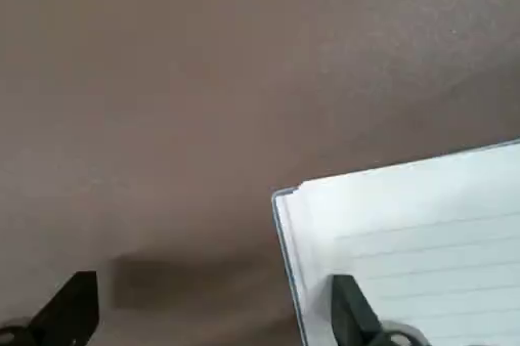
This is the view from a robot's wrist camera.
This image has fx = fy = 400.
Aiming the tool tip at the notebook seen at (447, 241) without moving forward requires 0.083m right and 0.021m up.
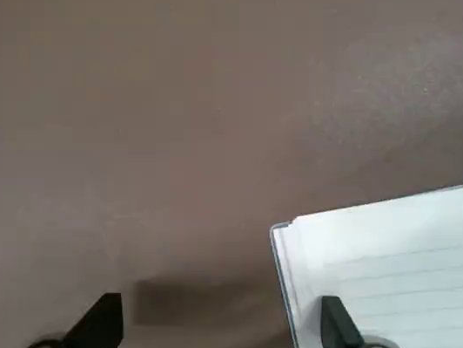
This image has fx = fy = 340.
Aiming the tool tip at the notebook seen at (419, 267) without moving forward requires 0.083m right and 0.021m up.
